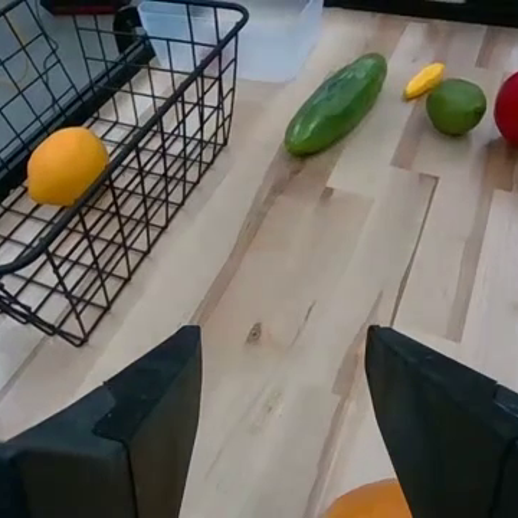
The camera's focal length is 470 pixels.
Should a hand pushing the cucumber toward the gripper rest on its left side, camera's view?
no
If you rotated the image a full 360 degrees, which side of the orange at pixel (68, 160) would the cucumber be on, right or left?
right
